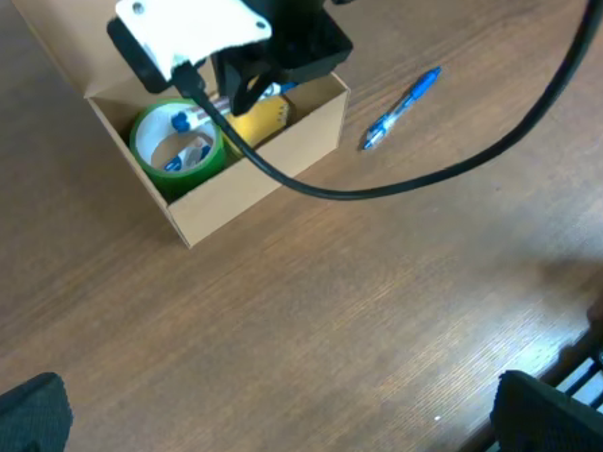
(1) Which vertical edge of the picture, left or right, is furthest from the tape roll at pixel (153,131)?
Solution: Right.
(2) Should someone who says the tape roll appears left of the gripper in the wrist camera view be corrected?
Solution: No.
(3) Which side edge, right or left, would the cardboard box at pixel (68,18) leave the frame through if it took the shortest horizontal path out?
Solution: Left.
